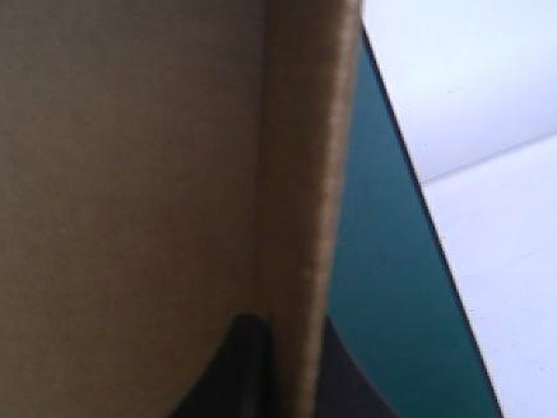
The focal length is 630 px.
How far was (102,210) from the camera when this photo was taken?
17.9cm

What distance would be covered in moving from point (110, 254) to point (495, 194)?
0.243 m

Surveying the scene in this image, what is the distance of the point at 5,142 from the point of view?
17.5 centimetres

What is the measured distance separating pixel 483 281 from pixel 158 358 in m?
0.224

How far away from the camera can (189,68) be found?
170mm

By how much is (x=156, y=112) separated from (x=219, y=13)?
0.105 ft

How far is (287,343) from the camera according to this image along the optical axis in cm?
9.5

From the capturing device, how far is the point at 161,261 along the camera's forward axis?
0.599 feet

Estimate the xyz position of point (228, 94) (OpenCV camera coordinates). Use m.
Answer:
(-0.014, -0.031, 0.172)

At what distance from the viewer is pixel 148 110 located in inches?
6.79

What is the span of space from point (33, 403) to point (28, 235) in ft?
0.172

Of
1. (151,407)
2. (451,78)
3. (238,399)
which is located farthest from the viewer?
(451,78)

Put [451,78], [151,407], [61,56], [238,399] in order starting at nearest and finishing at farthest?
[238,399] → [61,56] → [151,407] → [451,78]

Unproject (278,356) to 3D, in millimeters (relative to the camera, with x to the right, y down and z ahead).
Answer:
(0, 23, 101)

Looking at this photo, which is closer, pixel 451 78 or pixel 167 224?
pixel 167 224

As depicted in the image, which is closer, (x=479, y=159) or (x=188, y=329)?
(x=188, y=329)

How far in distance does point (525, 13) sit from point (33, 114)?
0.278 metres

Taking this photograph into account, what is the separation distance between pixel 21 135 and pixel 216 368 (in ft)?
0.358

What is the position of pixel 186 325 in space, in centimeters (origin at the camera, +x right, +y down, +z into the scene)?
(-2.7, 3.4, 18.6)

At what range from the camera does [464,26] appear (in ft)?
1.117

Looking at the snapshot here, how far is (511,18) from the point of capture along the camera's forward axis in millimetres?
344

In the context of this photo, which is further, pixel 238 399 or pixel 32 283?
pixel 32 283

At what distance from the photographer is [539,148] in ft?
1.169
